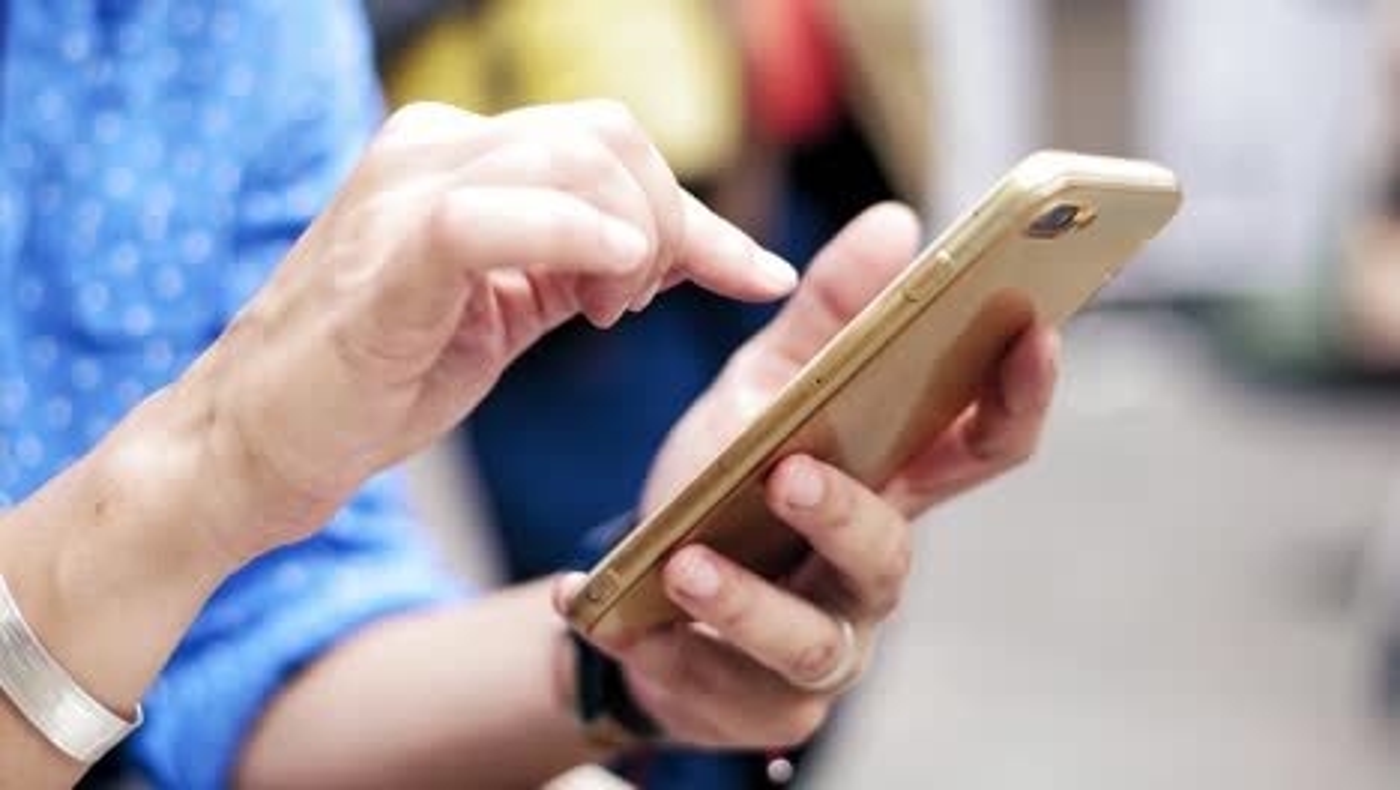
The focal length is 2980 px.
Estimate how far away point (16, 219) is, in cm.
63.2
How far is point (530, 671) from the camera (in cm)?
65.5
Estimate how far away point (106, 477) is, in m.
0.50
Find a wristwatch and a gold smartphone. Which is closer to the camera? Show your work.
Wristwatch: at (608, 701), depth ≈ 64.4 cm
Gold smartphone: at (898, 363), depth ≈ 53.4 cm
Comparison: 53.4 < 64.4
Closer to the camera: gold smartphone
